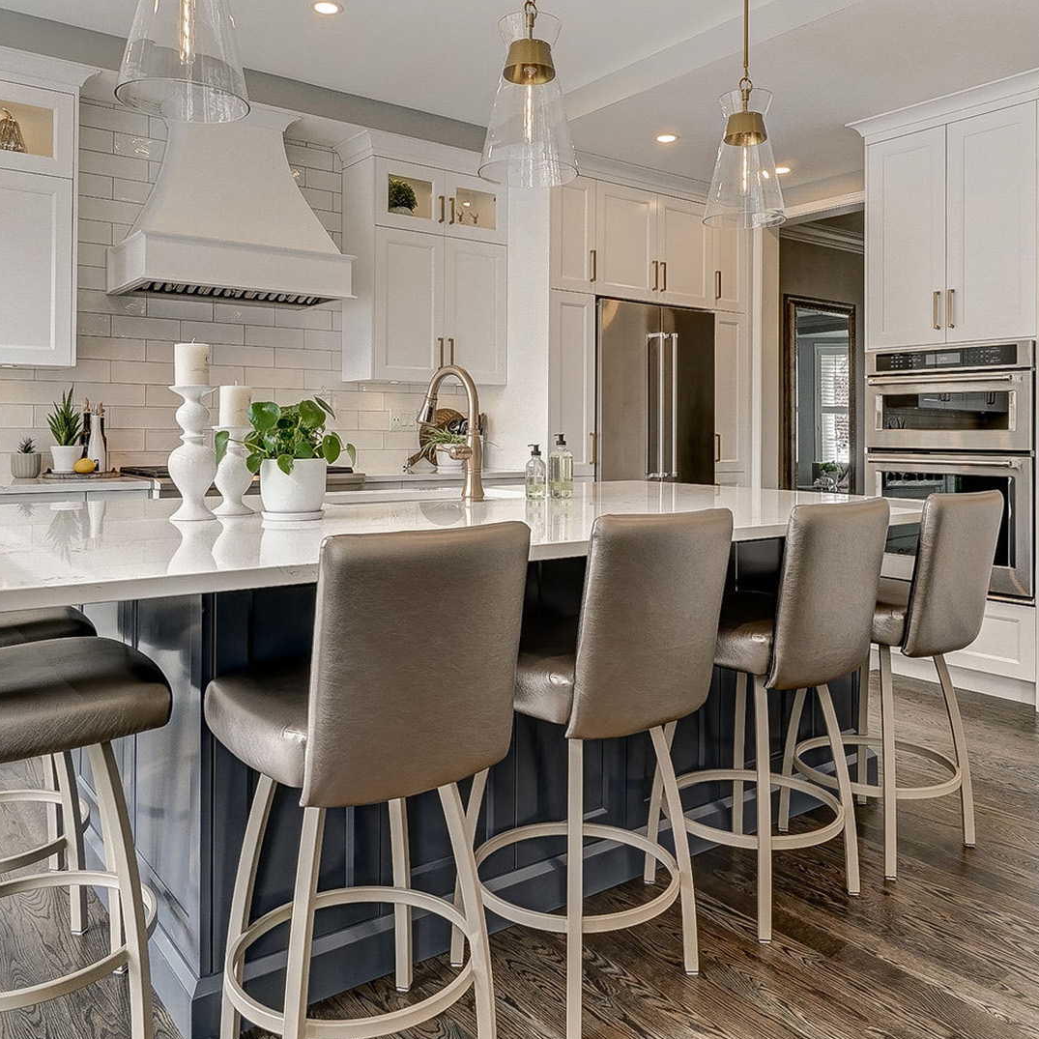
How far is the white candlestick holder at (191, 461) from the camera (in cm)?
215.4
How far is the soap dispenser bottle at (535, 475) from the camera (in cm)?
268.8
